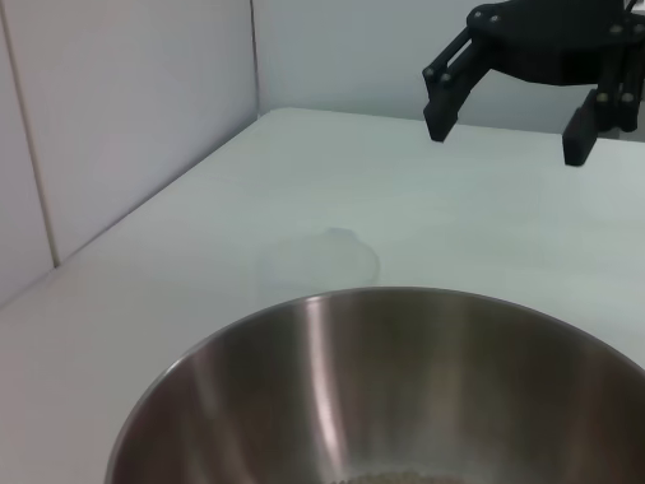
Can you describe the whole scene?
A round, shiny metal container fills the front of the view, with a little brownish material visible at the bottom. It sits on a plain white surface with pale panels behind and to the left, and a faint, see-through round shape lies on the surface beyond it. Black gripper fingers reach in at the upper right.
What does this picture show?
It shows a shiny metal bowl-like container on a white surface, with black gripper fingers coming in from the upper right.
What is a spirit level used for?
A spirit level is used to check whether a surface is perfectly horizontal or vertical.
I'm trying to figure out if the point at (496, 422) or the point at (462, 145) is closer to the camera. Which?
the point at (496, 422)
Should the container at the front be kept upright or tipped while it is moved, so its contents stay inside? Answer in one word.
Upright
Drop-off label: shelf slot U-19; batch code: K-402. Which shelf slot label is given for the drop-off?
The shelf slot label given is U-19.
